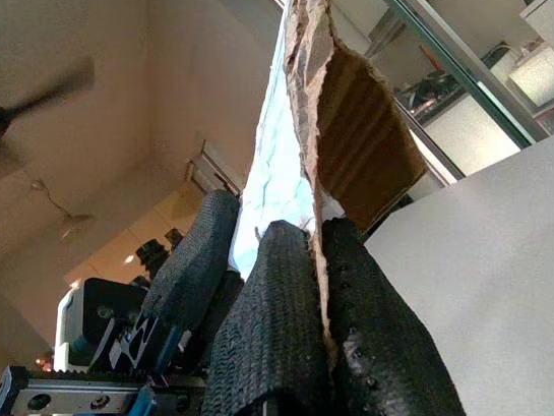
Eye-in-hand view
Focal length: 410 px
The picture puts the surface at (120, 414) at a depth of 7 inches.
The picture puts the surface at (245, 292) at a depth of 3 inches.
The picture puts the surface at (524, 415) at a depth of 10 inches.
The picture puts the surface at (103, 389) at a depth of 7 inches.
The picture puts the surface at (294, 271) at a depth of 3 inches.
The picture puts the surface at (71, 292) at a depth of 10 inches.
